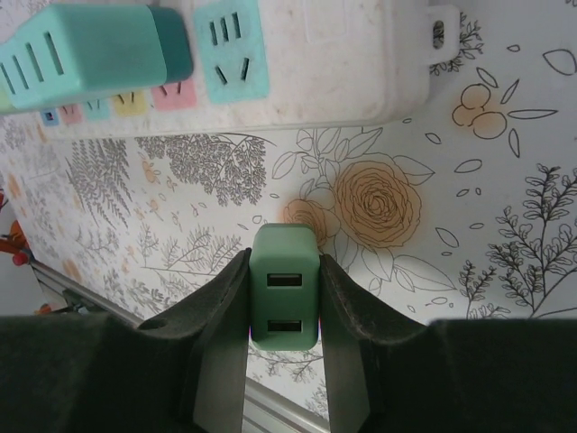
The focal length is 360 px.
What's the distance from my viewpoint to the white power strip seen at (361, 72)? That's 9.8cm.
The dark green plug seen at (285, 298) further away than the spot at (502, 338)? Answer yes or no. Yes
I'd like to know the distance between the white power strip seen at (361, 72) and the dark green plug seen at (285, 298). Around 7.7cm, point to point.
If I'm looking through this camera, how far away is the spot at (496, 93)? About 10.5cm.
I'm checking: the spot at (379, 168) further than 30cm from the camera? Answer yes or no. No
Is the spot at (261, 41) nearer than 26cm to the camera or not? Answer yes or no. Yes
